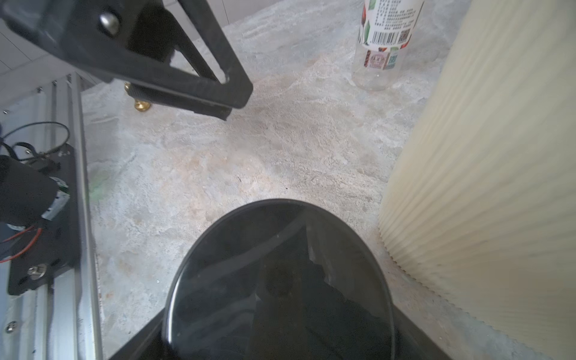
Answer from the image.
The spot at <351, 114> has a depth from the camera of 287 mm.
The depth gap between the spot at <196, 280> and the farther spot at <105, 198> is 200 mm.
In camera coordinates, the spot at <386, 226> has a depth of 181 mm.
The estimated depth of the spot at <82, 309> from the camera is 214 mm.
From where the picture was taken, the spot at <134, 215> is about 258 mm away.
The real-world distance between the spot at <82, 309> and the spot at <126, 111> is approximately 298 mm.
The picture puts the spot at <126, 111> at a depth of 362 mm.
